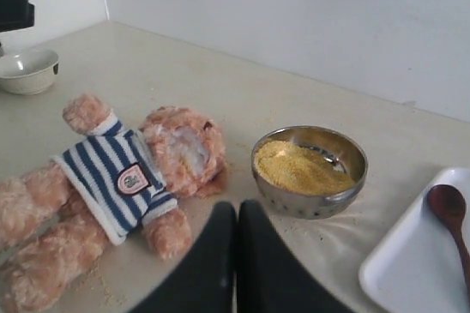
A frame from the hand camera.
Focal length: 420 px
Question: Which half of the frame is the worse place to drop a tool that must not touch the part of the white tray at [412, 273], left or right? Return JSON.
Answer: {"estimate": "right"}

Question: In a list sorted by decreasing x-coordinate, would an object exactly at the image centre come before or after the steel bowl at [336, 147]? Return JSON.
Answer: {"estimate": "after"}

Question: Is the horizontal gap from the white tray at [412, 273] to the right edge bigger than half the image width? Return JSON.
Answer: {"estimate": "no"}

